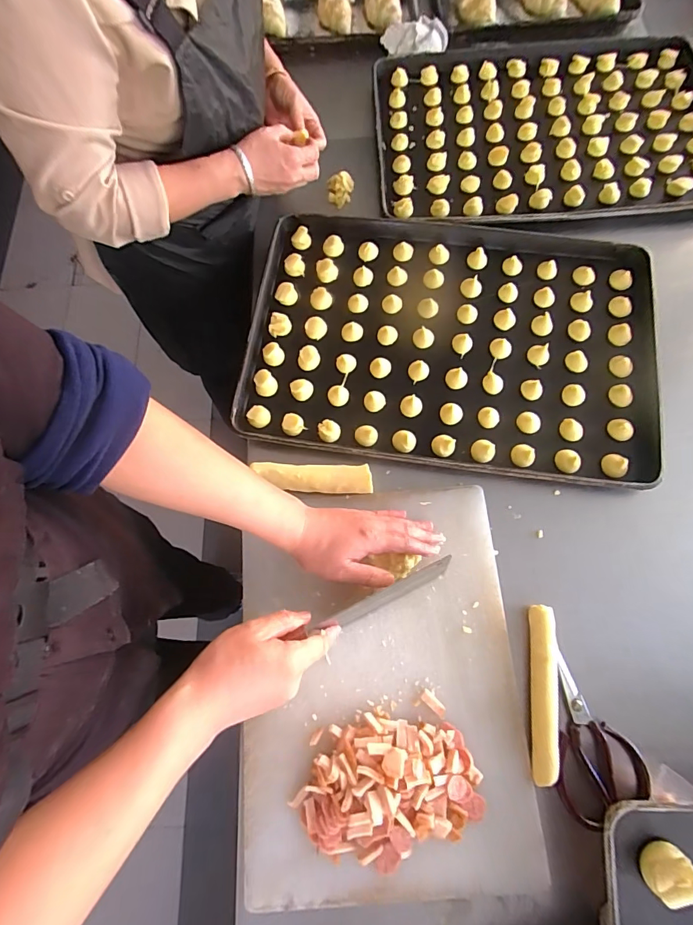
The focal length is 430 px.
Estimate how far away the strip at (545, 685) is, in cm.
50.2
